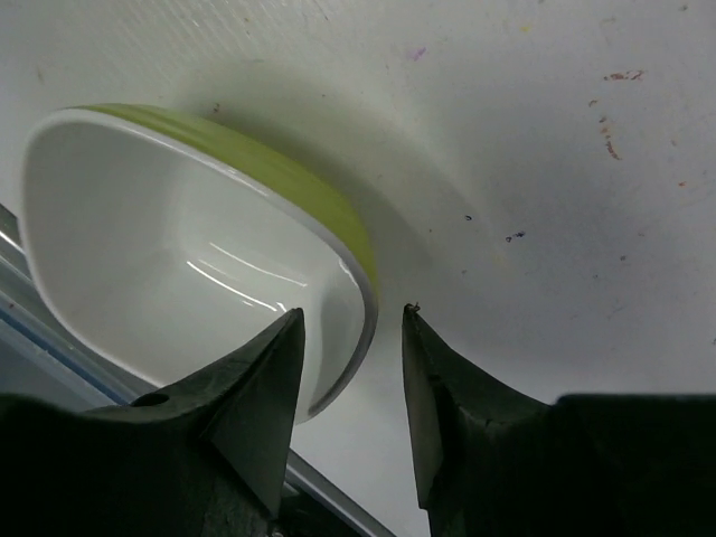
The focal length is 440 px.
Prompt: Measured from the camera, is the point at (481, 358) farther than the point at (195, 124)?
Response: Yes

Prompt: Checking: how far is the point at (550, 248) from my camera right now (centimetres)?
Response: 14.0 centimetres

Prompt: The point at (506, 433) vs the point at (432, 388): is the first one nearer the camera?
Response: Yes

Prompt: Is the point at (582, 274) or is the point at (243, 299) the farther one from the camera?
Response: The point at (243, 299)

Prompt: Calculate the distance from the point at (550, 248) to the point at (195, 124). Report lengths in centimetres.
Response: 11.0 centimetres

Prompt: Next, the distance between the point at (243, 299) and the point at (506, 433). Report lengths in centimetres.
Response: 14.8 centimetres

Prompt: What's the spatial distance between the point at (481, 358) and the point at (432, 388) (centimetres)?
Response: 10.1 centimetres

